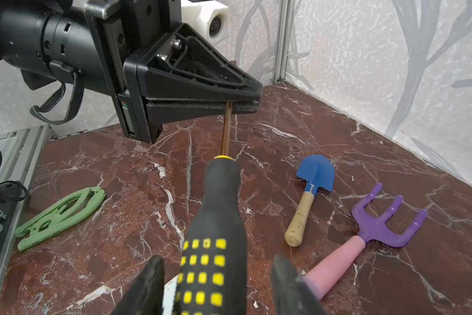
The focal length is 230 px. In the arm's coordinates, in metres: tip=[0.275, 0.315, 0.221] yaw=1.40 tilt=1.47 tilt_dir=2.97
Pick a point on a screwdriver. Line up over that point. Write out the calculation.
Screwdriver: pixel (208, 311)
Where the gripper would land: (212, 265)
Error right in the picture ≈ -0.001 m
Error up in the picture ≈ -0.020 m
Picture right, in the arm's axes = (cos(yaw), sin(yaw)) = (cos(1.40), sin(1.40)) = (0.170, 0.985)
Picture up, in the arm's axes = (-sin(yaw), cos(yaw)) = (-0.985, 0.170)
Move = error right × picture right + error up × picture up = -0.001 × (0.170, 0.985) + (-0.020) × (-0.985, 0.170) = (0.020, -0.004) m
Goal = tip + move = (0.275, 0.315) + (0.020, -0.004) = (0.295, 0.311) m
Length of the move = √(0.020² + (-0.004)²) = 0.02040 m
Already lined up (within 0.02 m)? 0.02040 ≥ 0.02, so no
